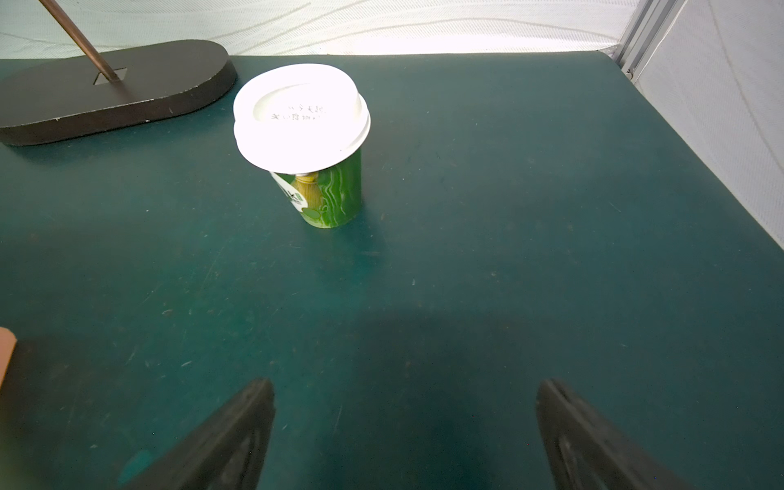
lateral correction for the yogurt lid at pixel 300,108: left
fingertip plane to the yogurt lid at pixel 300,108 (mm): 105
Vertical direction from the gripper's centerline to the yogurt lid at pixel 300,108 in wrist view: up
